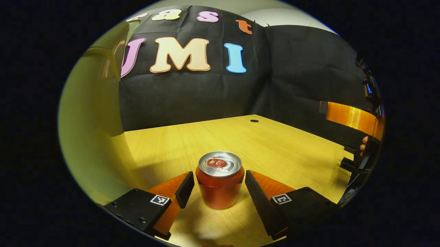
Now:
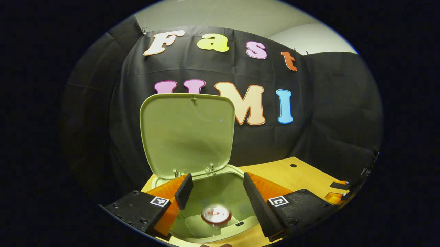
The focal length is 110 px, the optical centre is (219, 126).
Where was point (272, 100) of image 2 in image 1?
[219, 51]
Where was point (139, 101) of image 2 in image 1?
out of view
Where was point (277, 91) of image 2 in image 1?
[226, 44]
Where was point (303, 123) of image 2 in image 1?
[260, 77]
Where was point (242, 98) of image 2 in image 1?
[183, 47]
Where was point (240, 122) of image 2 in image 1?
[178, 67]
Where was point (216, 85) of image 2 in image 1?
[156, 40]
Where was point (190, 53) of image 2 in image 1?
[142, 24]
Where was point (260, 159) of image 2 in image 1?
[210, 115]
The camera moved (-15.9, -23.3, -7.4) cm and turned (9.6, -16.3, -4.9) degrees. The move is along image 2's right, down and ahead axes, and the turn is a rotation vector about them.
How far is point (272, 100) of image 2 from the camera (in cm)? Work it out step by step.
Same point in image 1: (219, 51)
Lens distortion: too large to triangulate
Depth by eye ~ 66.9 cm
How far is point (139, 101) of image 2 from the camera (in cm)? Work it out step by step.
Same point in image 1: out of view, so can't triangulate
Depth by eye ~ 50.5 cm
